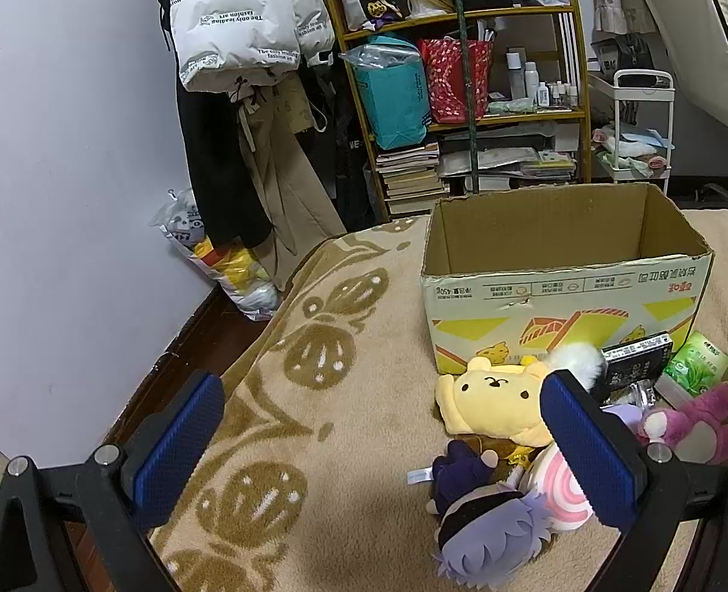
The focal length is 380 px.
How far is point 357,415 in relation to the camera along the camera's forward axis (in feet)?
1.11

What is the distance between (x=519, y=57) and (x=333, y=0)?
1.868ft

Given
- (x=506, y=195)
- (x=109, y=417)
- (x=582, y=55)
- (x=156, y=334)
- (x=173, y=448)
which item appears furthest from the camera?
(x=156, y=334)

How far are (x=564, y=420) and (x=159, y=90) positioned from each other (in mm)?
1307

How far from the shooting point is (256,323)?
126.2 centimetres

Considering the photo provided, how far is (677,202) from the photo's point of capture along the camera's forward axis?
106.5 cm

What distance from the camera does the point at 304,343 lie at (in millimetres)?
442

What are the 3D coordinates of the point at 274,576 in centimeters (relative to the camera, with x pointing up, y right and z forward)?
(-22.4, -7.3, 23.0)

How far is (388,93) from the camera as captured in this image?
2.957 feet

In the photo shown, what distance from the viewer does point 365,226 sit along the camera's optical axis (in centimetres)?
127.0

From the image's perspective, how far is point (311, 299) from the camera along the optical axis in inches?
20.34

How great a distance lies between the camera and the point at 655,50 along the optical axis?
2.520 feet

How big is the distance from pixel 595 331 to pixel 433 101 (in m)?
0.90

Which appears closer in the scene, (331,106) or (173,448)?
(173,448)

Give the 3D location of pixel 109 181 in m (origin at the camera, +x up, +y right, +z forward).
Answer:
(0.304, -0.725, 0.844)

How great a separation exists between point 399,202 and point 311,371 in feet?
2.81

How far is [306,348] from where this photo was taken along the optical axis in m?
0.43

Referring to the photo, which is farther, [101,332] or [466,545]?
[101,332]

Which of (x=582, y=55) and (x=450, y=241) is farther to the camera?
(x=582, y=55)

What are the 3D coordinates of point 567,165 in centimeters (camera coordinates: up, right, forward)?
(39.5, 63.0, 99.1)

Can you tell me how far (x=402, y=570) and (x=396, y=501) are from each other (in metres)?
0.06

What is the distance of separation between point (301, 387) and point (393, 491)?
16.3 centimetres

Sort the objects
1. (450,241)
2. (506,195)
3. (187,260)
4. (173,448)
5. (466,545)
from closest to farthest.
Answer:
1. (173,448)
2. (466,545)
3. (506,195)
4. (450,241)
5. (187,260)
